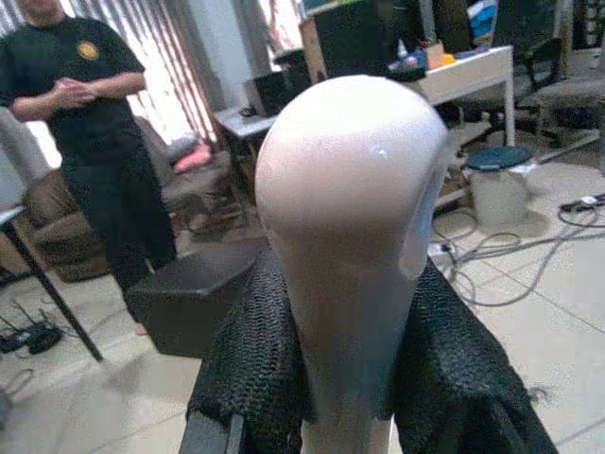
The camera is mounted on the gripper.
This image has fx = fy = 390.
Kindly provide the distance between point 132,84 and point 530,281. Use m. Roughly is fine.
1.50 metres
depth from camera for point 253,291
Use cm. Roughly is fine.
7 centimetres
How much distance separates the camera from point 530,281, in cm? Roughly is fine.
116 centimetres
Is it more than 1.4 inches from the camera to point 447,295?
Yes
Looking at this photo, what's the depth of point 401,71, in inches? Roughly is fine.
52 inches
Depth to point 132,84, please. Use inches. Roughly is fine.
55 inches
